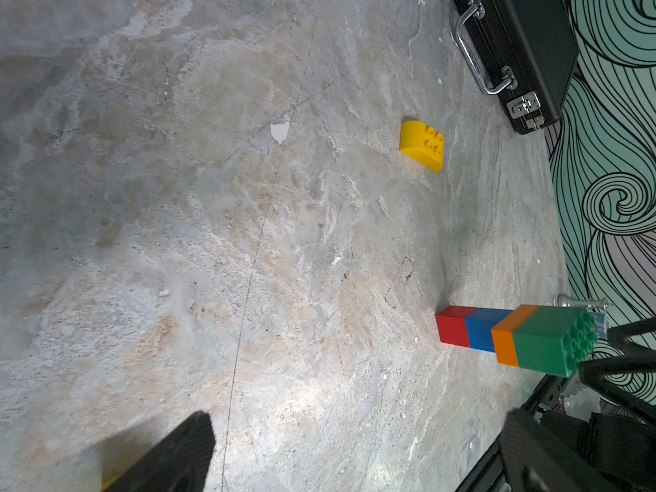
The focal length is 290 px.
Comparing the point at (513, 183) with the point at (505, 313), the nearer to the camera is the point at (505, 313).
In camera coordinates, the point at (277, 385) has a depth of two hundred thirty-three millimetres.
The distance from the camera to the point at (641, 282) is five hundred thirty-one millimetres.
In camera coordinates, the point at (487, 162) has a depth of four hundred twenty-four millimetres.
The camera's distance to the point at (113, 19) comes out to two hundred one millimetres.
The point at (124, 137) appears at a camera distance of one hundred ninety-eight millimetres.
